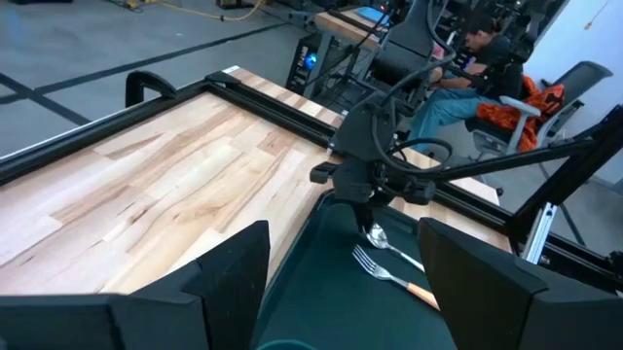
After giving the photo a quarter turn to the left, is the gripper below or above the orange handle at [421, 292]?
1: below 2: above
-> 1
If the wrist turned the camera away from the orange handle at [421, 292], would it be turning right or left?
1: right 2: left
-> 2
